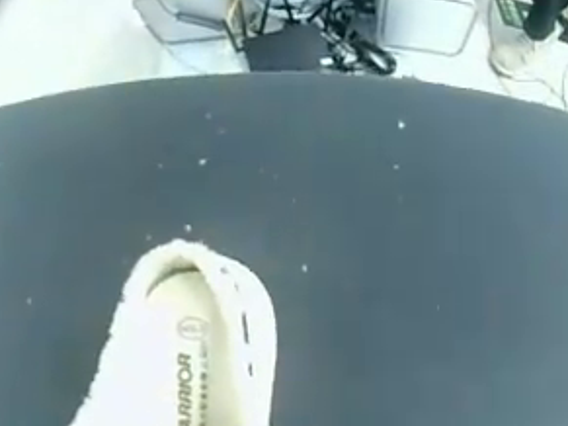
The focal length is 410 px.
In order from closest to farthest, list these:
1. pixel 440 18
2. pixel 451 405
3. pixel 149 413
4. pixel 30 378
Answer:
pixel 149 413 < pixel 451 405 < pixel 30 378 < pixel 440 18

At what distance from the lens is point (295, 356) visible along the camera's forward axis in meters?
0.22

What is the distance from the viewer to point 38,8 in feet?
4.26

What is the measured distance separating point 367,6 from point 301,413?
1.00 meters

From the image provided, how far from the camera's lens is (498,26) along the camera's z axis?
1082mm

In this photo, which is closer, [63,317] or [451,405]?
[451,405]

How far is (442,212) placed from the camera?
0.23 m

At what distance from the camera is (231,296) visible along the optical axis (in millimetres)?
185

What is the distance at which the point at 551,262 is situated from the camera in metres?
0.22

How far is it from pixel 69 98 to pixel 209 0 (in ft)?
2.35

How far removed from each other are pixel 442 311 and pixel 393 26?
86.8 cm

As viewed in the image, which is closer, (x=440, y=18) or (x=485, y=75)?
(x=440, y=18)

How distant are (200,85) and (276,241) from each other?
0.12m

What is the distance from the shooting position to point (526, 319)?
0.21 meters

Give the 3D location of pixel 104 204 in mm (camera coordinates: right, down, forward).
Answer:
(-117, -9, 255)

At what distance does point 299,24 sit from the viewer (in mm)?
976

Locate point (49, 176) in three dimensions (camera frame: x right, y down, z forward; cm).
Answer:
(-16.7, -3.3, 26.6)

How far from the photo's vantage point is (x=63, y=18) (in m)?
1.26

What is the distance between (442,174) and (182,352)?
7.17 inches

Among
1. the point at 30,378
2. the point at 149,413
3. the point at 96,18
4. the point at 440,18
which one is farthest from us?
the point at 96,18

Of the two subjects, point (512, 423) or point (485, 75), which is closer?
point (512, 423)

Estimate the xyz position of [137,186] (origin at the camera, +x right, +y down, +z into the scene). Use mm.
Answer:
(-93, -19, 255)
